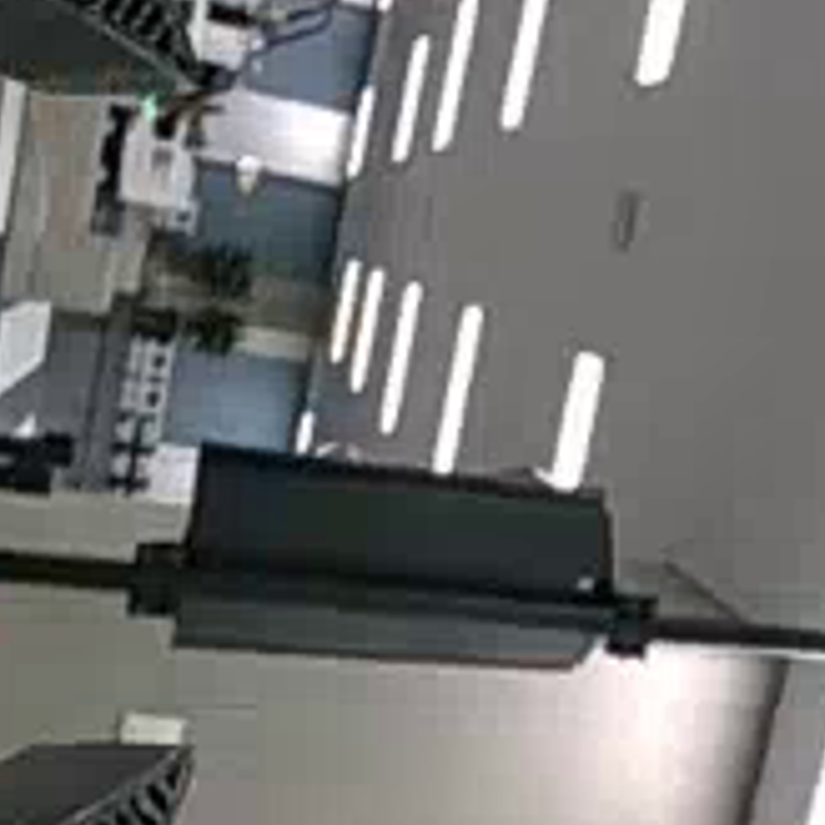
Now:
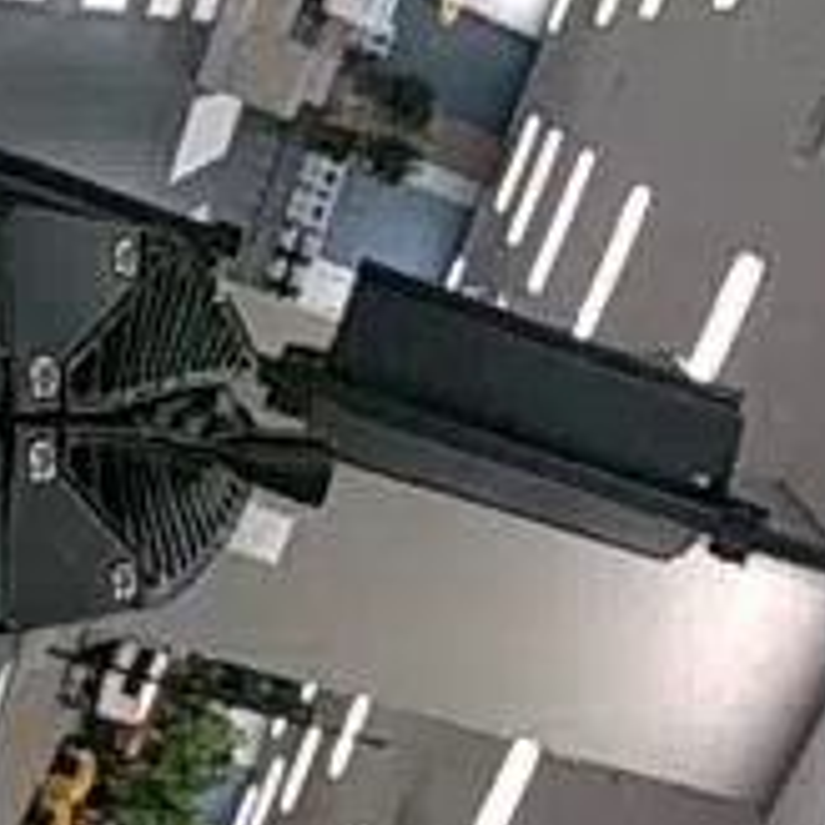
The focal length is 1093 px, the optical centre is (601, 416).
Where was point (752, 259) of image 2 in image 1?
[591, 358]
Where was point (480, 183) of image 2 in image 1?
[311, 336]
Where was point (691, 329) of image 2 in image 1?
[548, 437]
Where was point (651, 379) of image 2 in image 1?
[515, 497]
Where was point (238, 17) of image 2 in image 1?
[32, 223]
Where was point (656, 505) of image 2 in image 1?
[546, 619]
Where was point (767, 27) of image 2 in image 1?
[555, 137]
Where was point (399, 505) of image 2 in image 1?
[293, 678]
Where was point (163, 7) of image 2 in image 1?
out of view
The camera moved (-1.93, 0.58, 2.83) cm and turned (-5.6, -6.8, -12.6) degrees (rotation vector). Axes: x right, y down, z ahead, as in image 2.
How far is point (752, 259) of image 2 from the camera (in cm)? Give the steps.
In image 1: (591, 358)
Lens distortion: small
Corrected for the turn = (591, 358) rotated by (5.6, 6.8, 12.6) degrees = (746, 264)
Shift in x = 746 - 752 = -6 px, too small to triangulate
Depth ≈ 442.6 cm
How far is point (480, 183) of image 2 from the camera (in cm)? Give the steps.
In image 1: (311, 336)
Lens distortion: small
Corrected for the turn = (311, 336) rotated by (5.6, 6.8, 12.6) degrees = (478, 184)
Shift in x = 478 - 480 = -2 px, too small to triangulate
Depth ≈ 1100.5 cm
